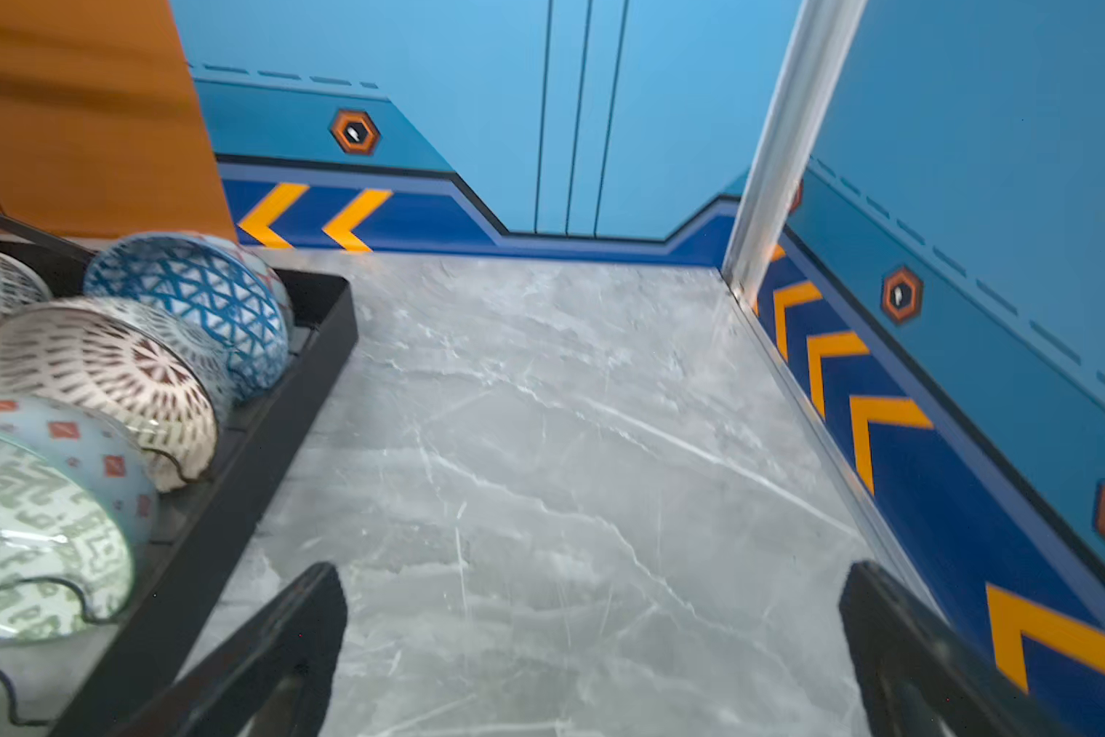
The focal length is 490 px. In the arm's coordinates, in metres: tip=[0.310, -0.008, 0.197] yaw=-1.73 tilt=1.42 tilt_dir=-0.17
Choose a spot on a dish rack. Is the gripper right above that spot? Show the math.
Dish rack: pixel (126, 695)
Where the gripper would land: below the picture
Gap right in the picture ≈ -0.167 m
Gap up in the picture ≈ 0.027 m
Picture right, in the arm's axes = (cos(yaw), sin(yaw)) = (cos(-1.73), sin(-1.73)) = (-0.159, -0.987)
Picture up, in the arm's axes = (-sin(yaw), cos(yaw)) = (0.987, -0.159)
Move = gap right · picture right + gap up · picture up = -0.167 · (-0.159, -0.987) + 0.027 · (0.987, -0.159) = (0.053, 0.161) m
Target = tip + move = (0.310, -0.008) + (0.053, 0.161) = (0.363, 0.153) m
Length of the move = √(0.053² + 0.161²) = 0.169 m
Lined up (within 0.02 m)? 0.169 ≥ 0.02, so no
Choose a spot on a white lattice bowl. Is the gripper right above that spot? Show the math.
White lattice bowl: pixel (106, 355)
Where the gripper would land: below the picture
Gap right in the picture ≈ -0.283 m
Gap up in the picture ≈ 0.179 m
Picture right, in the arm's axes = (cos(yaw), sin(yaw)) = (cos(-1.73), sin(-1.73)) = (-0.159, -0.987)
Picture up, in the arm's axes = (-sin(yaw), cos(yaw)) = (0.987, -0.159)
Move = gap right · picture right + gap up · picture up = -0.283 · (-0.159, -0.987) + 0.179 · (0.987, -0.159) = (0.222, 0.251) m
Target = tip + move = (0.310, -0.008) + (0.222, 0.251) = (0.532, 0.243) m
Length of the move = √(0.222² + 0.251²) = 0.335 m
Lined up (within 0.02 m)? 0.335 ≥ 0.02, so no
